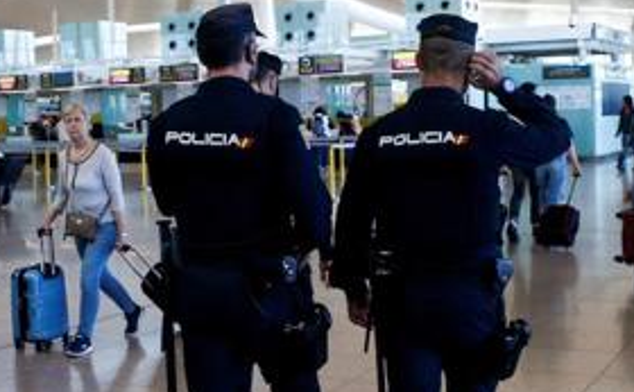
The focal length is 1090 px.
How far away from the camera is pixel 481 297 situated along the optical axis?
133 inches

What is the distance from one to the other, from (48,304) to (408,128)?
421 cm

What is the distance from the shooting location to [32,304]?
6.84 meters

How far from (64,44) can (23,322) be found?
736 inches

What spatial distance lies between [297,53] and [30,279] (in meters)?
10.9

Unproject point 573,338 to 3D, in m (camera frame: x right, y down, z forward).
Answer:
(1.62, 0.91, 7.26)

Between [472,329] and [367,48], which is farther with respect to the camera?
[367,48]

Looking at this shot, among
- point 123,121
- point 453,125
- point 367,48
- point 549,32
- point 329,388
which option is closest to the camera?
point 453,125

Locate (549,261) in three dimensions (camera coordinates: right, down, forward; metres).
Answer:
(2.19, 0.63, 10.82)

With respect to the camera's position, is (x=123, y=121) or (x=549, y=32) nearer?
(x=549, y=32)

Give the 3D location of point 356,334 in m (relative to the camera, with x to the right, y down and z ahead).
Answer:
(0.26, 0.94, 7.51)

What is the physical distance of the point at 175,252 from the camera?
330 cm

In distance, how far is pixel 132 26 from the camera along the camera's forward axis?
2107 inches

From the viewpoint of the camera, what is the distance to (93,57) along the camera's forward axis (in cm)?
2405

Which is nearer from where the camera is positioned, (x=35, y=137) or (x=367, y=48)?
(x=367, y=48)

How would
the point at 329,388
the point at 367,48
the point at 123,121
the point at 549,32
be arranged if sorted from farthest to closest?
1. the point at 123,121
2. the point at 549,32
3. the point at 367,48
4. the point at 329,388

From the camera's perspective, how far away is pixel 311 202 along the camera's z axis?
10.5 ft

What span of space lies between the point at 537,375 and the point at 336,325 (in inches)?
76.0

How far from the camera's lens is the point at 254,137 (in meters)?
3.16

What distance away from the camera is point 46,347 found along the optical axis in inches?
272

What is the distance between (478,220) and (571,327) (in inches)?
179

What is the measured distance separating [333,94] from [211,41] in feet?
78.8

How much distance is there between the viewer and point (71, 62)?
23389 millimetres
